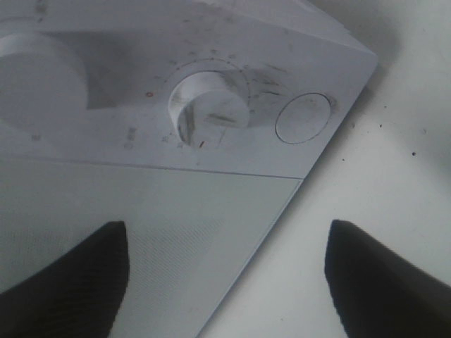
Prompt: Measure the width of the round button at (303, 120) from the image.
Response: 3.5 centimeters.

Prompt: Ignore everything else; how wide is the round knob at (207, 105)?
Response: 3.4 centimeters.

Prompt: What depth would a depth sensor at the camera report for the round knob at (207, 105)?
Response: 16.1 centimeters.

